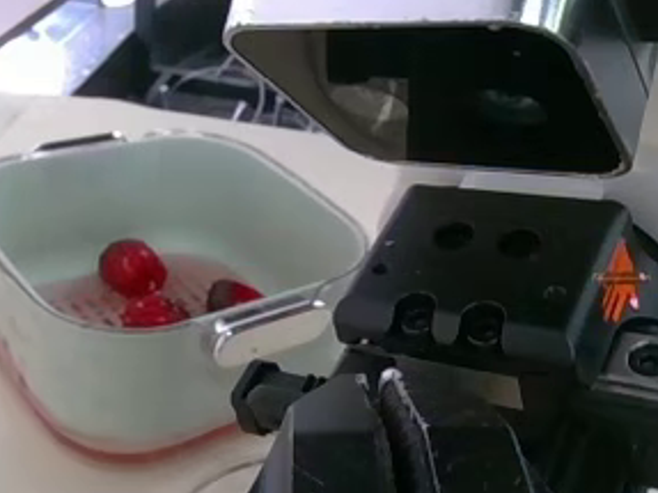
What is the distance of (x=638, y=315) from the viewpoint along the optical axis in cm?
13.0

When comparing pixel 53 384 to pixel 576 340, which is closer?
pixel 576 340

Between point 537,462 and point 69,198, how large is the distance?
347 mm

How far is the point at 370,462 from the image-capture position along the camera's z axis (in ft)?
0.23

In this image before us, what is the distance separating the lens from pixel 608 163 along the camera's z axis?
0.394ft

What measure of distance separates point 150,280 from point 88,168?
6.2 centimetres

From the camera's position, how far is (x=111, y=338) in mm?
307

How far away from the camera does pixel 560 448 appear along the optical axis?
0.396 feet

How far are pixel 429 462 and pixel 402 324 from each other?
59 mm

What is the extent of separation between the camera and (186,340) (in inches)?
12.47

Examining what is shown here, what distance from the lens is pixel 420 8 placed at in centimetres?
8.8

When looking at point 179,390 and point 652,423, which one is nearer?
point 652,423

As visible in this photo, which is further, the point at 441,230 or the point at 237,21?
the point at 441,230

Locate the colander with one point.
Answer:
(30,244)

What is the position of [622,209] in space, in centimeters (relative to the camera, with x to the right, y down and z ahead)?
(4.1, -0.5, 13.0)

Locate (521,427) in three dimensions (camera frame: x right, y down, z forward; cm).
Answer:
(2.6, 2.5, 12.2)

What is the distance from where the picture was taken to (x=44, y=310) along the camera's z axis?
31.0 cm

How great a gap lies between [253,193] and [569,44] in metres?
0.37
